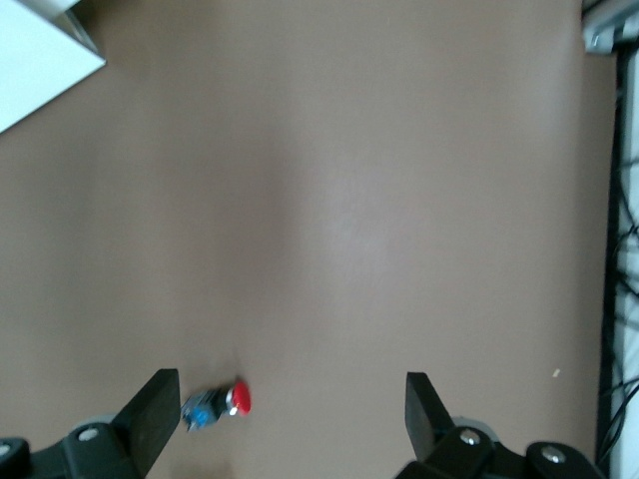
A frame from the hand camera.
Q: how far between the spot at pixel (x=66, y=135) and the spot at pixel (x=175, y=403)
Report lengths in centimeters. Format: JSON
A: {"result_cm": 43.4}
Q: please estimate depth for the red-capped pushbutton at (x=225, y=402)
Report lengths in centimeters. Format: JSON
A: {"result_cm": 45.8}
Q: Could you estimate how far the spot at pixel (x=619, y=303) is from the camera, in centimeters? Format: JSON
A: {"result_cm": 48.8}
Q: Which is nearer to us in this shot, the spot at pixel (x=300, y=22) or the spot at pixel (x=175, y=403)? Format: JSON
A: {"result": "spot at pixel (x=175, y=403)"}
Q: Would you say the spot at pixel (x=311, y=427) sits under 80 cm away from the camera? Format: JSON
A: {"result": true}
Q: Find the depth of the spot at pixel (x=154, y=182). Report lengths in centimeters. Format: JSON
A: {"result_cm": 46.0}
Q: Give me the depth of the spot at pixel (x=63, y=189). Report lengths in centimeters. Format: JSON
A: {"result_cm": 45.9}
